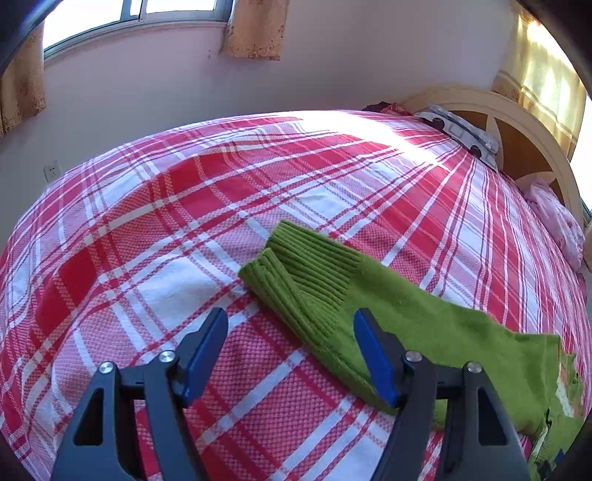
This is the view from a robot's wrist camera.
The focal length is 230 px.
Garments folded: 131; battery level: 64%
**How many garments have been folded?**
131 garments

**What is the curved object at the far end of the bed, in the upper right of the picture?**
It is a wooden headboard.

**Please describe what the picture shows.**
The picture shows a green knitted garment lying on a bed with a red and white plaid cover, with black and blue gripper fingers in the foreground and curtained windows behind.

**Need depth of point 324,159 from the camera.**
11.0 inches

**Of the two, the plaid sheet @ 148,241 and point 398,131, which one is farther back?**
point 398,131

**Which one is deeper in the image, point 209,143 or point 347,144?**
point 347,144

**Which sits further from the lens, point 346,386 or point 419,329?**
point 419,329

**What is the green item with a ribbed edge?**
A knitted garment

